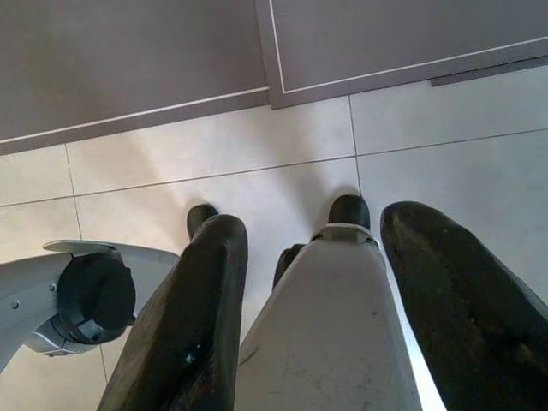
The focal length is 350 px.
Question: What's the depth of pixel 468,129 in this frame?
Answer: About 544 mm.

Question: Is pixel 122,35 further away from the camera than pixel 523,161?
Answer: Yes.

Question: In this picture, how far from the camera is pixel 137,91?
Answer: About 648 mm.

